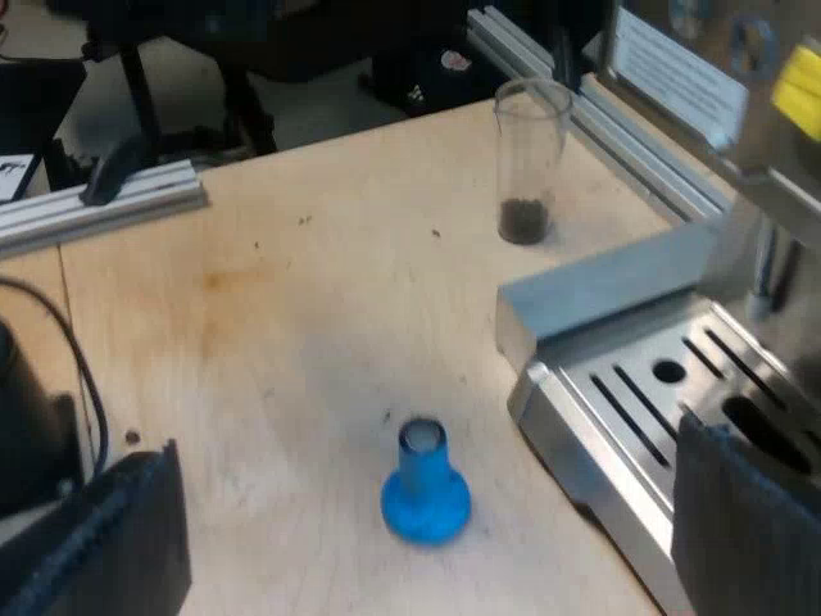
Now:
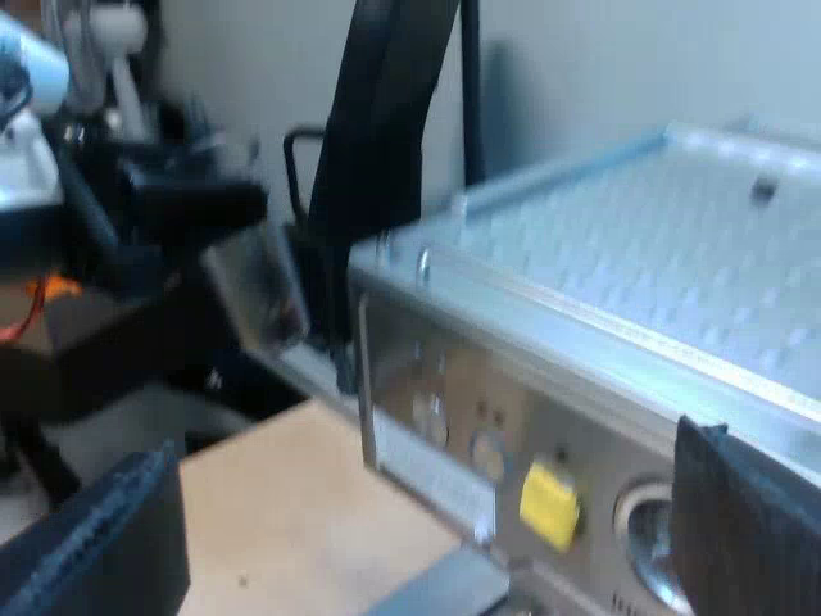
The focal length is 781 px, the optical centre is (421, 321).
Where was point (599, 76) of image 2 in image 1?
out of view
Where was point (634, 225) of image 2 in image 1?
out of view
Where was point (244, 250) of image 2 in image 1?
out of view
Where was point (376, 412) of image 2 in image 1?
[622, 13]
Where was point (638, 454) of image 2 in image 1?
out of view
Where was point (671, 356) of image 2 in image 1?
out of view
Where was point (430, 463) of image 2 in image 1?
[676, 65]
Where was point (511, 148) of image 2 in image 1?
out of view
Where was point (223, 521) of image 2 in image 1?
[425, 183]
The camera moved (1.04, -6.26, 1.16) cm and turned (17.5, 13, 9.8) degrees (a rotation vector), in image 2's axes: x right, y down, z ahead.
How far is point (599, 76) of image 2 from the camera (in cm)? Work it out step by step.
Match in image 1: out of view, so can't triangulate
Depth by eye ≈ 134.0 cm
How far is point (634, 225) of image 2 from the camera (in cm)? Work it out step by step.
Match in image 1: out of view, so can't triangulate
Depth by eye ≈ 31.5 cm
